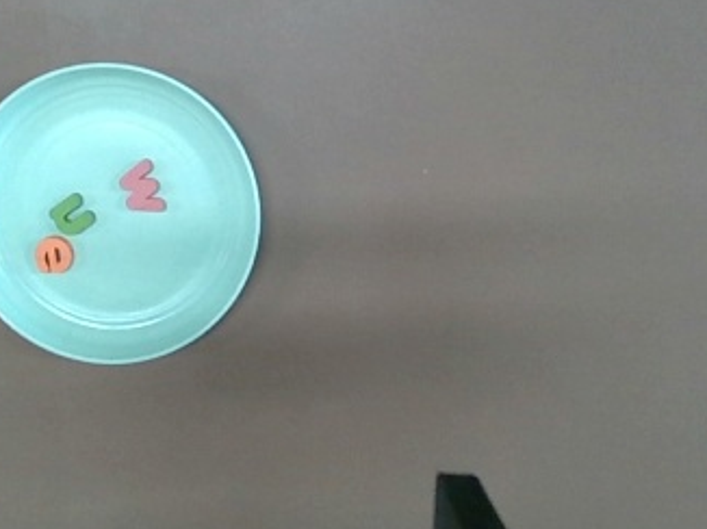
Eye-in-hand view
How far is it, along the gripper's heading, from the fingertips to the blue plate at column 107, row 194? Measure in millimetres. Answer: 403 millimetres
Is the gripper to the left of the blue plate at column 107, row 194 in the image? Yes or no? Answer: no
